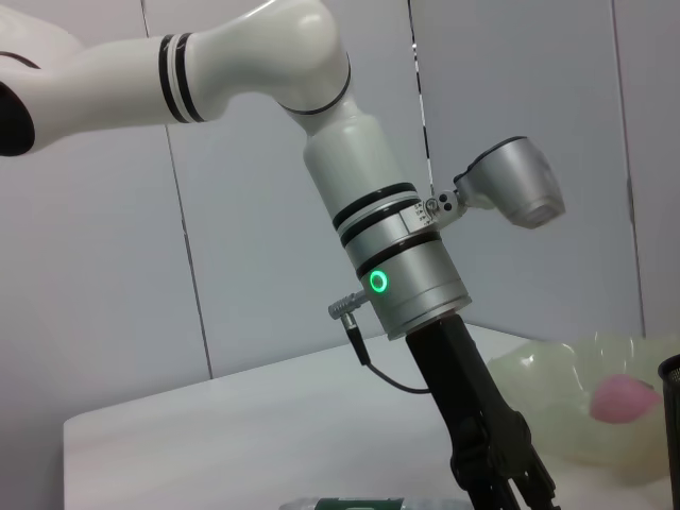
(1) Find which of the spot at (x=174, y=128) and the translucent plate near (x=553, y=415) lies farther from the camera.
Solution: The spot at (x=174, y=128)
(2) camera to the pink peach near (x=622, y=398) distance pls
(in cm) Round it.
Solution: 53 centimeters
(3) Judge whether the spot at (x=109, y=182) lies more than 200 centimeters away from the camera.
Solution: Nope
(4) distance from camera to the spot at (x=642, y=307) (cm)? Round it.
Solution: 71 centimeters
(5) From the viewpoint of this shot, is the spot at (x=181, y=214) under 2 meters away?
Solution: Yep
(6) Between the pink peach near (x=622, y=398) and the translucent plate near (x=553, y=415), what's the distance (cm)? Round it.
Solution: 7 centimeters
